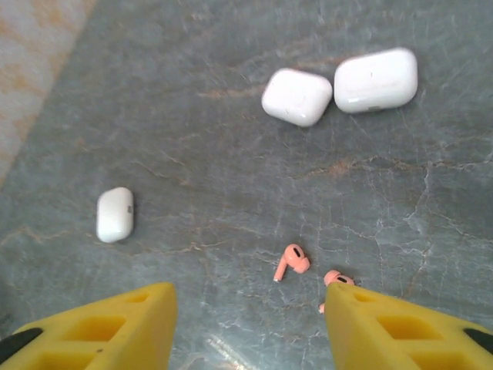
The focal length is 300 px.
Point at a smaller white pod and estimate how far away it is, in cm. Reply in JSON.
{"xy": [115, 213], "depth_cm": 32.7}
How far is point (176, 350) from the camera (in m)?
0.27
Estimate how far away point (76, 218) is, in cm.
39.0
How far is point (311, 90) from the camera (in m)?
0.25
